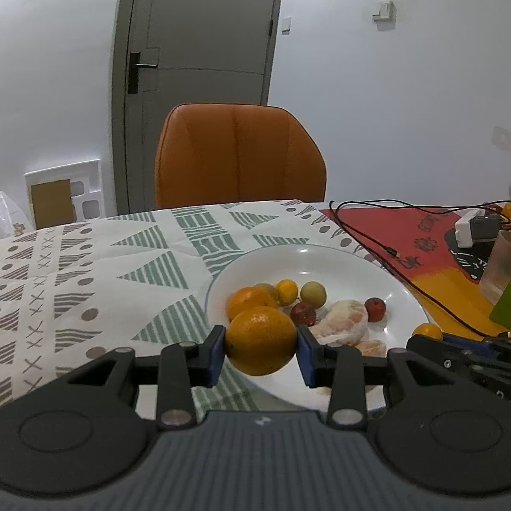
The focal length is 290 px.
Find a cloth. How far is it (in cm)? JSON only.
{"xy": [43, 302], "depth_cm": 23.9}
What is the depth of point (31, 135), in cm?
104.5
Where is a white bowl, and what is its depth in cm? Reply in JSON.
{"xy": [347, 277], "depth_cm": 31.1}
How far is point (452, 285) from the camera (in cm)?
37.2
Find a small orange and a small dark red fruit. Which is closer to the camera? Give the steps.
Small orange: pixel (260, 343), depth ≈ 12.5 cm
Small dark red fruit: pixel (375, 306), depth ≈ 27.1 cm
Compare the depths: 12.5 < 27.1
Answer: small orange
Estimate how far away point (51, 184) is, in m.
1.20
